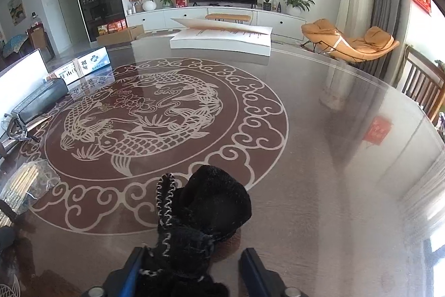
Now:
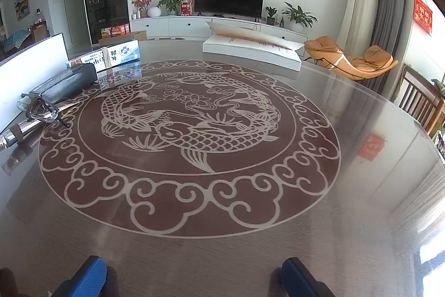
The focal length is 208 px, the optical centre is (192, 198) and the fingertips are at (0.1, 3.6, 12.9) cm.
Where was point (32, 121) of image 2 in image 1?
[11, 139]
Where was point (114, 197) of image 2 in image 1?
[57, 202]
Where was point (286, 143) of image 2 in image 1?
[215, 138]
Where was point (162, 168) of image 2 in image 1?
[93, 175]
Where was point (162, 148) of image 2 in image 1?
[98, 156]
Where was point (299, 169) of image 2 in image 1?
[221, 165]
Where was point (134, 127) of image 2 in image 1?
[83, 138]
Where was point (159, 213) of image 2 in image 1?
[83, 214]
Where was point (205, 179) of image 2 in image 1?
[123, 182]
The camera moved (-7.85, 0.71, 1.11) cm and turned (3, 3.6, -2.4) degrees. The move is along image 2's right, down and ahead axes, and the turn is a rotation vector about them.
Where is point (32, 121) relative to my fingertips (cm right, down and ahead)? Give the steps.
Same point in image 1: (11, 139)
Lens distortion: too large to triangulate
Estimated depth ≈ 19.4 cm
Right of the camera ≈ -20.6 cm
Down from the camera ≈ -10.0 cm
From the fingertips = (right, down, depth) − fingertips = (-20.6, -10.0, 19.4) − (0.1, 3.6, 12.9) = (-20.7, -13.6, 6.5) cm
Would the fingertips close on that exact spot? no
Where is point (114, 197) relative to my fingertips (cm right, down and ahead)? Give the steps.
Same point in image 1: (57, 202)
Lens distortion: too large to triangulate
Estimated depth ≈ 14.4 cm
Right of the camera ≈ -5.7 cm
Down from the camera ≈ -0.1 cm
From the fingertips = (right, down, depth) − fingertips = (-5.7, -0.1, 14.4) − (0.1, 3.6, 12.9) = (-5.8, -3.7, 1.5) cm
Would the fingertips close on that exact spot? no
